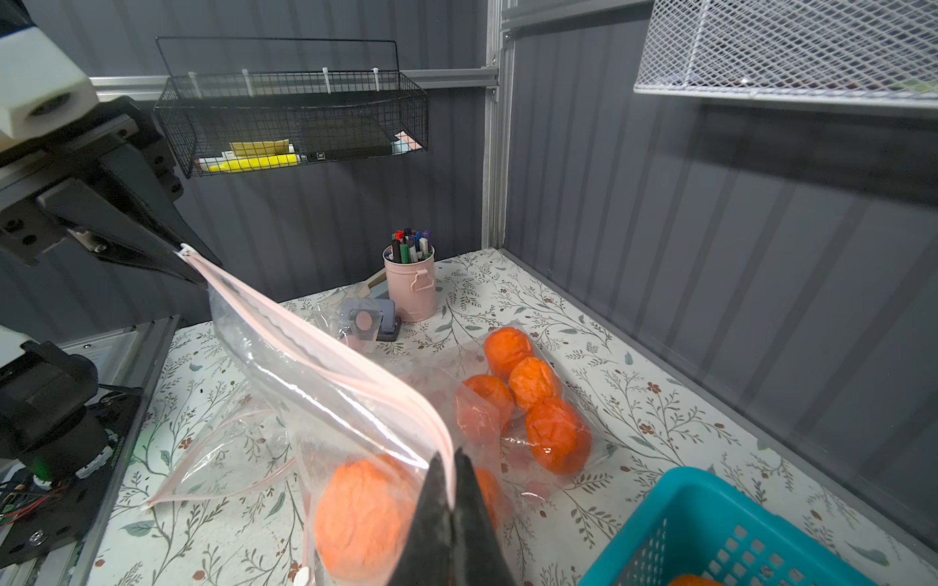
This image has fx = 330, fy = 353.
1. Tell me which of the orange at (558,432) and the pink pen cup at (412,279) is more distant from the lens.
the pink pen cup
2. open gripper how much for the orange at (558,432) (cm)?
approximately 6.6 cm
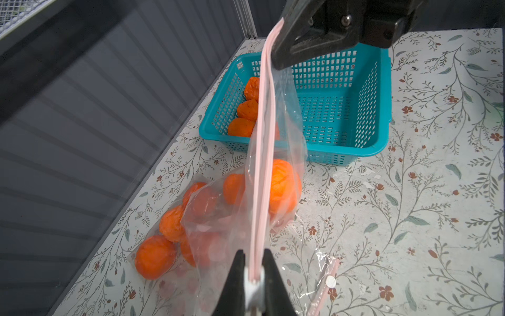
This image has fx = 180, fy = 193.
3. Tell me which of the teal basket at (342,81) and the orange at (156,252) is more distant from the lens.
the teal basket
